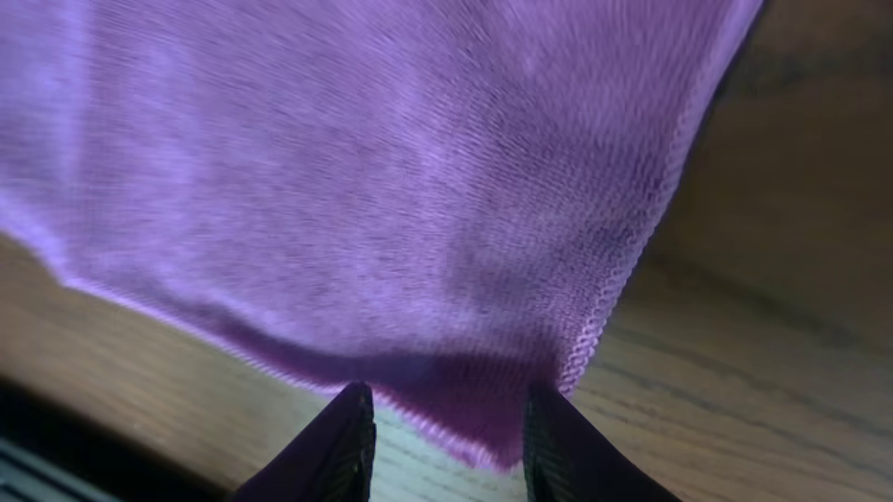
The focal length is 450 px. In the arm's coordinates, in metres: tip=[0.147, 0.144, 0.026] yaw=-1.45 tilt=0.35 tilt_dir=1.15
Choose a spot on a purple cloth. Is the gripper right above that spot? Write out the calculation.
Purple cloth: at (355, 180)
Spot straight below the gripper: (478, 346)
Error right in the picture: about -0.037 m
Error up in the picture: about 0.045 m
Picture right, in the arm's axes = (cos(yaw), sin(yaw)) = (cos(-1.45), sin(-1.45)) = (0.121, -0.993)
Picture up, in the arm's axes = (-sin(yaw), cos(yaw)) = (0.993, 0.121)
Move = error right * picture right + error up * picture up = -0.037 * (0.121, -0.993) + 0.045 * (0.993, 0.121) = (0.040, 0.042) m
Goal = tip + move = (0.147, 0.144) + (0.040, 0.042) = (0.187, 0.186) m
Length of the move = sqrt(0.040^2 + 0.042^2) = 0.058 m
Lined up (within 0.02 m)? 0.058 >= 0.02, so no
